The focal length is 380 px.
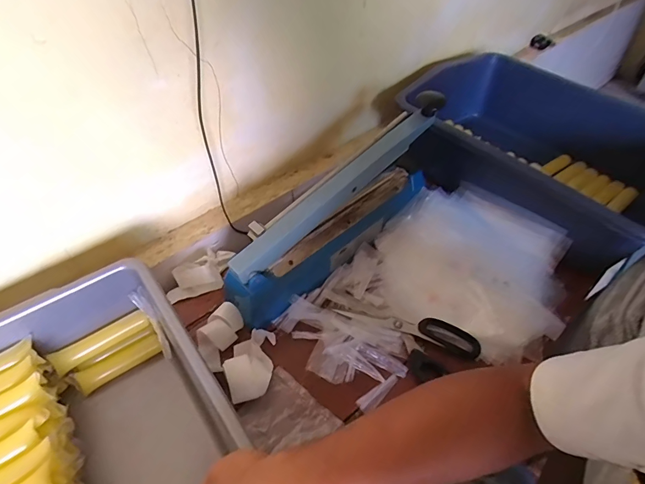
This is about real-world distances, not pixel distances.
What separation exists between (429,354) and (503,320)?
12.3 cm

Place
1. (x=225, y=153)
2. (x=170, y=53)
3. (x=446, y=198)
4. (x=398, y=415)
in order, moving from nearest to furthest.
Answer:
(x=398, y=415) → (x=170, y=53) → (x=225, y=153) → (x=446, y=198)

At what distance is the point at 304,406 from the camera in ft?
1.573

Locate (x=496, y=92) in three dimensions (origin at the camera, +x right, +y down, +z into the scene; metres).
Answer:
(0.414, -0.357, 0.919)

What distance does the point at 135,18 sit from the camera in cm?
41.1

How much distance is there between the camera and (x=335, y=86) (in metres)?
0.774

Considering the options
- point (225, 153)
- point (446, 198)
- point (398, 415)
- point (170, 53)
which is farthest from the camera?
point (446, 198)

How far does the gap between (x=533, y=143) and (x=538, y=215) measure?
14.40 inches

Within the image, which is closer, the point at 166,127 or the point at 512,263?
the point at 166,127

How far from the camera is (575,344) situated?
2.002ft

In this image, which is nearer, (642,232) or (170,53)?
(170,53)

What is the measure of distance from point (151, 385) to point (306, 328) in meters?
0.216

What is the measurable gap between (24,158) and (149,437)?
1.253ft

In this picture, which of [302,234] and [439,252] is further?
[439,252]

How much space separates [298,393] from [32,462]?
282 mm

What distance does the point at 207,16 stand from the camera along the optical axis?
46.2 cm

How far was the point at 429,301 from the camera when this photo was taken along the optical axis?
0.581 meters

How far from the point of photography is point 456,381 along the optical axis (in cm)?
34.4

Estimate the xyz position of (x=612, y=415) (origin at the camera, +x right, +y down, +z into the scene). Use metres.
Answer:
(0.207, 0.124, 0.277)

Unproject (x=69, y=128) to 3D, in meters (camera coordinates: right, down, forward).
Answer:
(-0.317, -0.141, 0.465)

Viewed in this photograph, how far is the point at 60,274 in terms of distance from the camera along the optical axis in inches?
19.85

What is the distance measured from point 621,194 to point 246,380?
0.794 meters

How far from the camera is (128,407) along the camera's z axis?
0.479 m
